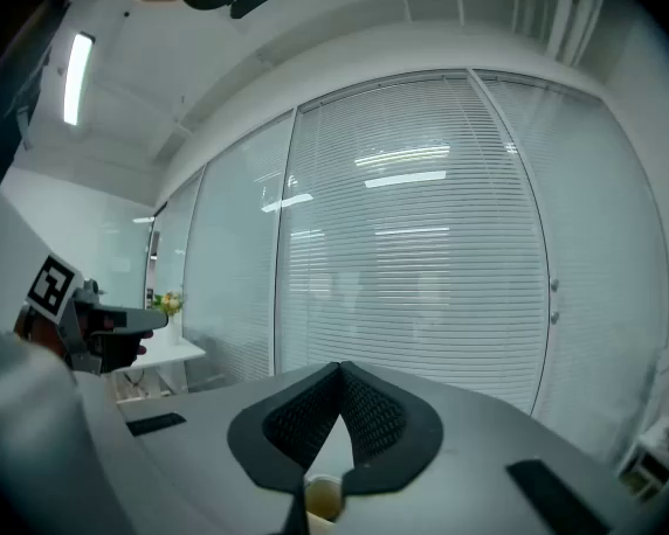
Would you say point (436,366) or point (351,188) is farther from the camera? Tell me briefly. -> Point (351,188) is the more distant one.
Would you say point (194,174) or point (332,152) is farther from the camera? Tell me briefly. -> Point (194,174) is the more distant one.
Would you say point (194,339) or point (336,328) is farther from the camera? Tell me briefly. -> Point (194,339) is the more distant one.
